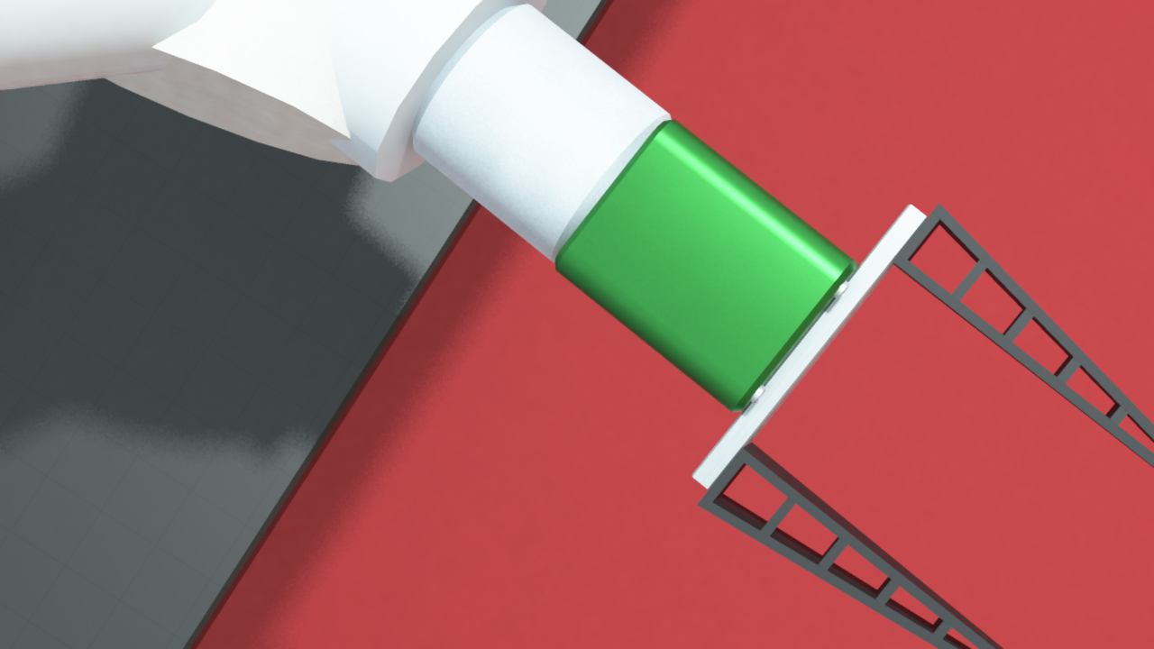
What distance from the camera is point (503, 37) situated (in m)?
0.554

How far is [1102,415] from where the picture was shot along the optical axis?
0.540 m

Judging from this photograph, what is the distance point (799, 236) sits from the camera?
0.537 meters

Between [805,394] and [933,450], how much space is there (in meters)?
0.093

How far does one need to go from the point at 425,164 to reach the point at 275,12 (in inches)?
10.57

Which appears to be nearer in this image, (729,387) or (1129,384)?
(729,387)

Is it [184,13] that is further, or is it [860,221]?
[860,221]

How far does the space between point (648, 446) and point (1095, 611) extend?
317mm

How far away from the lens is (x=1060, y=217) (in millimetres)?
1440

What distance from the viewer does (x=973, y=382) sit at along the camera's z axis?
142.6cm

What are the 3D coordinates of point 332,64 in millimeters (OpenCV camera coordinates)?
(-63, -67, 549)

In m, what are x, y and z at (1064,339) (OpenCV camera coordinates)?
(0.124, 0.004, 0.540)

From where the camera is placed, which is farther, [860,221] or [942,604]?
[860,221]

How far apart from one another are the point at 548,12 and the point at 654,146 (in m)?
0.282

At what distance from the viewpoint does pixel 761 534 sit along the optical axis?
21.63 inches

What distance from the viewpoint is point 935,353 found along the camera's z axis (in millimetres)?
1427

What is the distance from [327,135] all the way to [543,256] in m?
0.853

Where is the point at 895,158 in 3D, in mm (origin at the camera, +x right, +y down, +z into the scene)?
(215, -112, 1438)

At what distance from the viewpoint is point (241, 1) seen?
0.534 meters

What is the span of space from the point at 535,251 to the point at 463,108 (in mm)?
868

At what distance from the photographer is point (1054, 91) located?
1448mm
